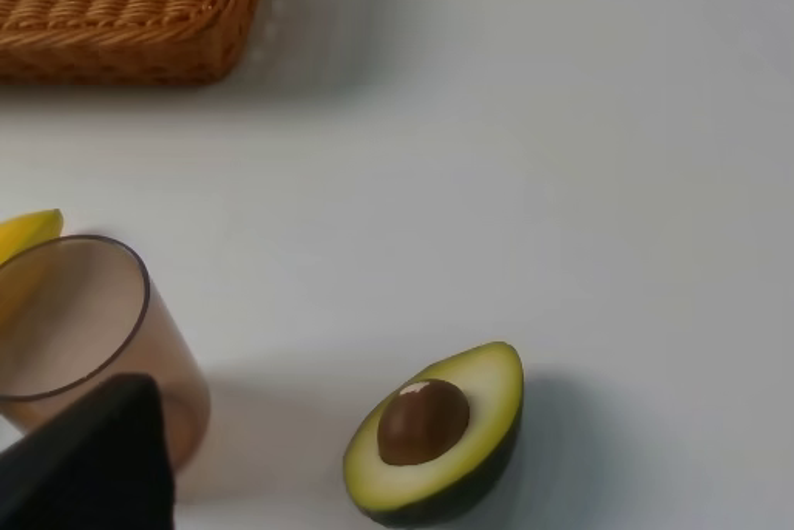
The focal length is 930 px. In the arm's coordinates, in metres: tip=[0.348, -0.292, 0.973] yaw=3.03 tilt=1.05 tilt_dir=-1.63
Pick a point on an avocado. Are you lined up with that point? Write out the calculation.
Avocado: pixel (430, 451)
Going straight down, the gripper lands: below the picture
Gap right in the picture ≈ -0.048 m
Gap up in the picture ≈ 0.081 m
Picture right, in the arm's axes = (cos(yaw), sin(yaw)) = (cos(3.03), sin(3.03)) = (-0.994, 0.111)
Picture up, in the arm's axes = (-sin(yaw), cos(yaw)) = (-0.111, -0.994)
Move = gap right × picture right + gap up × picture up = -0.048 × (-0.994, 0.111) + 0.081 × (-0.111, -0.994) = (0.039, -0.086) m
Target = tip + move = (0.348, -0.292) + (0.039, -0.086) = (0.387, -0.378) m
Length of the move = √(0.039² + (-0.086)²) = 0.094 m
Lined up (within 0.02 m)? 0.094 ≥ 0.02, so no
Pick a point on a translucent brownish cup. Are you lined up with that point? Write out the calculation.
Translucent brownish cup: pixel (84, 314)
Going straight down, the gripper lands: below the picture
Gap right in the picture ≈ -0.185 m
Gap up in the picture ≈ 0.134 m
Picture right, in the arm's axes = (cos(yaw), sin(yaw)) = (cos(3.03), sin(3.03)) = (-0.994, 0.111)
Picture up, in the arm's axes = (-sin(yaw), cos(yaw)) = (-0.111, -0.994)
Move = gap right × picture right + gap up × picture up = -0.185 × (-0.994, 0.111) + 0.134 × (-0.111, -0.994) = (0.169, -0.154) m
Target = tip + move = (0.348, -0.292) + (0.169, -0.154) = (0.517, -0.446) m
Length of the move = √(0.169² + (-0.154)²) = 0.229 m
Lined up (within 0.02 m)? 0.229 ≥ 0.02, so no
